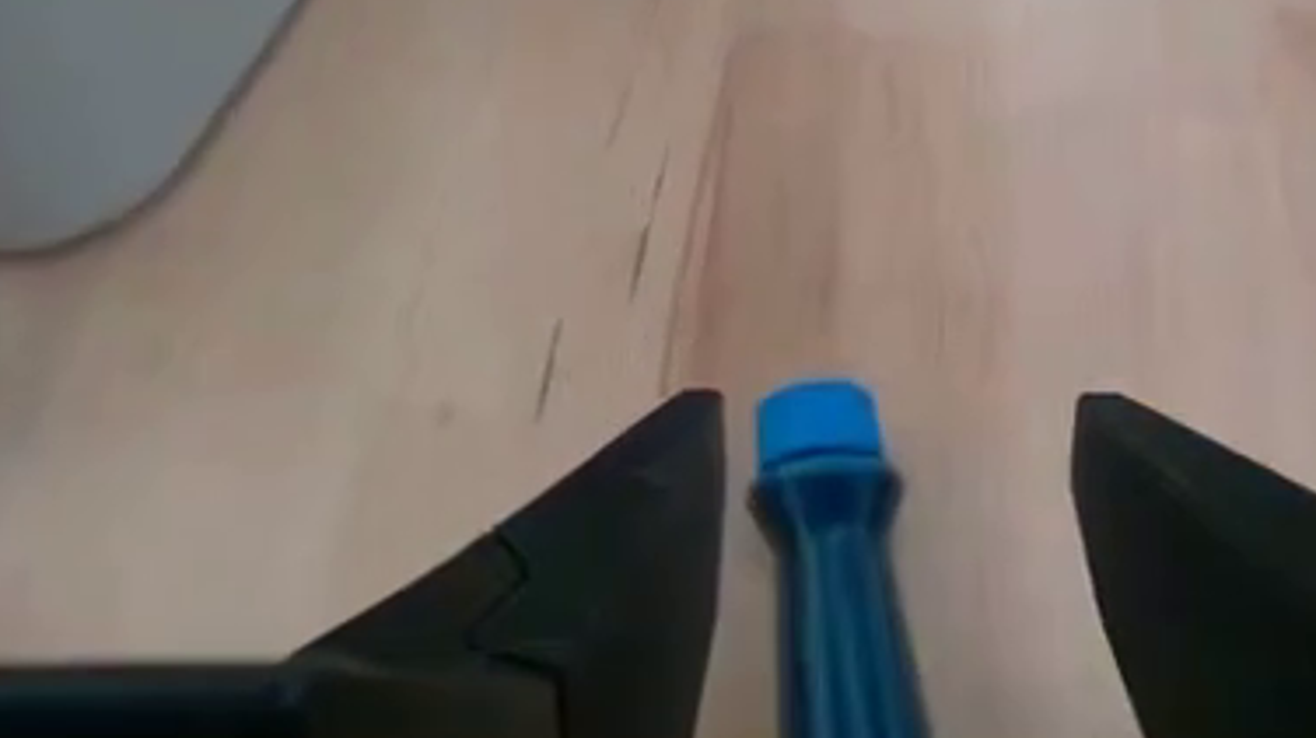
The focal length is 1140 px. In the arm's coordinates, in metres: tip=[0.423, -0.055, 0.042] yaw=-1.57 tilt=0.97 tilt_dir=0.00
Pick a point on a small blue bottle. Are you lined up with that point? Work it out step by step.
Small blue bottle: at (841, 596)
Going straight down, the gripper lands at: (891, 561)
Gap right in the picture ≈ -0.006 m
Gap up in the picture ≈ -0.005 m
Picture right, in the arm's axes = (cos(yaw), sin(yaw)) = (cos(-1.57), sin(-1.57)) = (0.001, -1.000)
Picture up, in the arm's axes = (-sin(yaw), cos(yaw)) = (1.000, 0.001)
Move = gap right * picture right + gap up * picture up = -0.006 * (0.001, -1.000) + (-0.005) * (1.000, 0.001) = (-0.005, 0.006) m
Target = tip + move = (0.423, -0.055) + (-0.005, 0.006) = (0.418, -0.049) m
Distance to move = sqrt((-0.005)^2 + 0.006^2) = 0.008 m
Lined up (within 0.02 m)? 0.008 < 0.02, so yes
